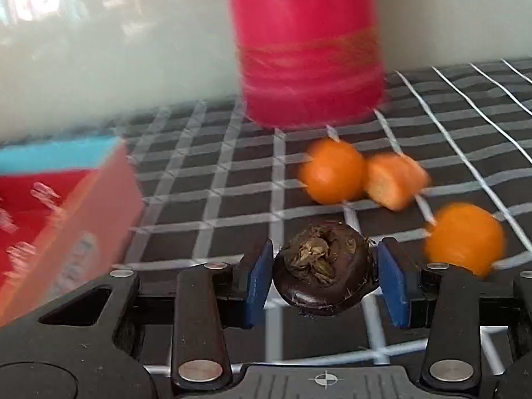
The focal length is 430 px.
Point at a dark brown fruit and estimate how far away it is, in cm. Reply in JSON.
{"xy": [321, 272], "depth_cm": 12.8}
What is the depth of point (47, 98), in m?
0.487
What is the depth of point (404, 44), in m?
0.506
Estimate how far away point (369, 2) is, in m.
0.377
